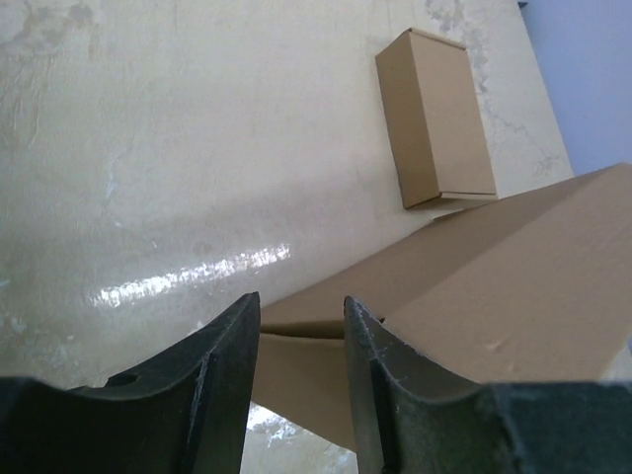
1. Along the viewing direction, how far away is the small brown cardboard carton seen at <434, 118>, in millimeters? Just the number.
384
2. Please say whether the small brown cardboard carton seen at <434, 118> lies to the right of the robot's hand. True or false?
True.
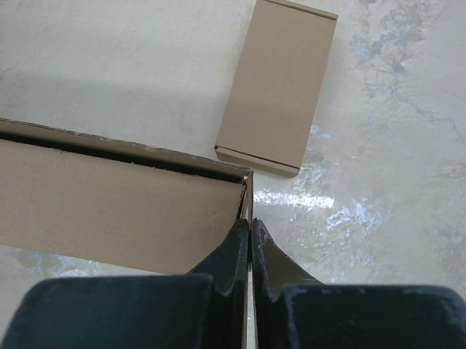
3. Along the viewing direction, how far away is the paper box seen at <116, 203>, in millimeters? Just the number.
170
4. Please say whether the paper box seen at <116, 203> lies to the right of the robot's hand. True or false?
False.
